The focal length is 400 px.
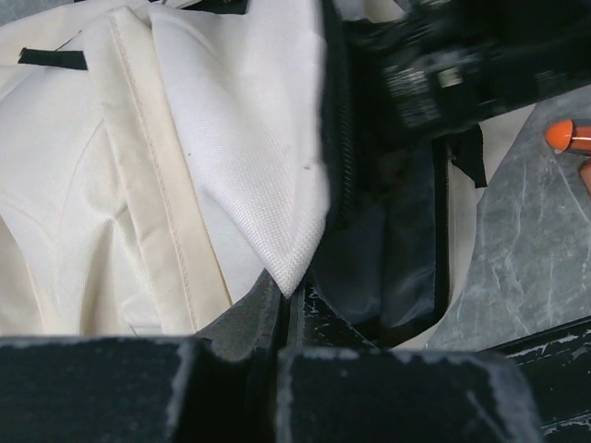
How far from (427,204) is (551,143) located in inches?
4.36

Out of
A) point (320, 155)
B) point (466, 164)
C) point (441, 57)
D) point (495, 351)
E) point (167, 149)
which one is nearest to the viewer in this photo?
point (320, 155)

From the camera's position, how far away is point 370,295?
1.036ft

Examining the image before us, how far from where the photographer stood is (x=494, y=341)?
1.061 ft

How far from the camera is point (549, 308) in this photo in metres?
0.32

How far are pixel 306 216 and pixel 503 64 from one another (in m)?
0.10

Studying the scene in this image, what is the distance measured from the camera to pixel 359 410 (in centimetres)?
3.0

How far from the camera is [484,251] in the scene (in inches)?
12.76

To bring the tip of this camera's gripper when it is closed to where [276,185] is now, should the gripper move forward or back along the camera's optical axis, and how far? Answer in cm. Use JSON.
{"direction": "back", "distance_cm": 2.4}

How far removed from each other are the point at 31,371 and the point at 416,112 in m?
0.17

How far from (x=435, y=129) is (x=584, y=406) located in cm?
28.6

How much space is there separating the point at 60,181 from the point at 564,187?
371 millimetres

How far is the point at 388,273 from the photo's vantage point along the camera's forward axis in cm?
30.8

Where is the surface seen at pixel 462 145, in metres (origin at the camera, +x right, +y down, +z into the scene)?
(0.122, -0.056, 0.286)

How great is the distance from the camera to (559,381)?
0.31m

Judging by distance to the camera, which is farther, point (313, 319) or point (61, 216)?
point (61, 216)

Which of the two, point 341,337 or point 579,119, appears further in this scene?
point 579,119

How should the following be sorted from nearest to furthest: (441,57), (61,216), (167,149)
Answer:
(441,57), (167,149), (61,216)

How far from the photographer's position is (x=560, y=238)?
0.31 m

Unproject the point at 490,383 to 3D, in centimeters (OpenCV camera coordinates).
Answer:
(1.6, 1.3, 3.1)

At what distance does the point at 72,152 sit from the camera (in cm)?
25.4

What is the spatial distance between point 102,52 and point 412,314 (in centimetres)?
25.9

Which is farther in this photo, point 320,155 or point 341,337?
point 320,155

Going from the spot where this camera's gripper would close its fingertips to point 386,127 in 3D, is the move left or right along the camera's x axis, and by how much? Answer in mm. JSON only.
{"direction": "right", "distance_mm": 41}

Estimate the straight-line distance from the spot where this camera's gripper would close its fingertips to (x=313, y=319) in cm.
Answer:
6.1

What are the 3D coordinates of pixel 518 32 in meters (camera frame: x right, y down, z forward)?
(0.079, -0.067, 0.137)

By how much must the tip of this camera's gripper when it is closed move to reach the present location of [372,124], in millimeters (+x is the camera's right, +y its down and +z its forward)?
(35, -62, 27)
